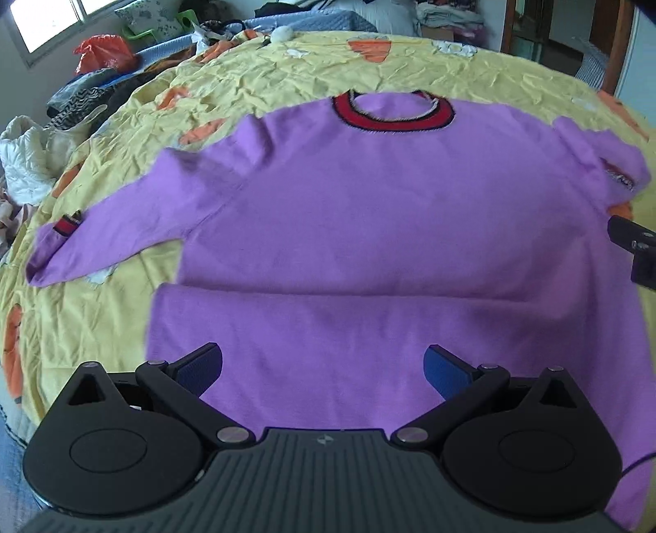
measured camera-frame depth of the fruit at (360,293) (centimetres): No fruit in view.
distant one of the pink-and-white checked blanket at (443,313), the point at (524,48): No pink-and-white checked blanket in this image.
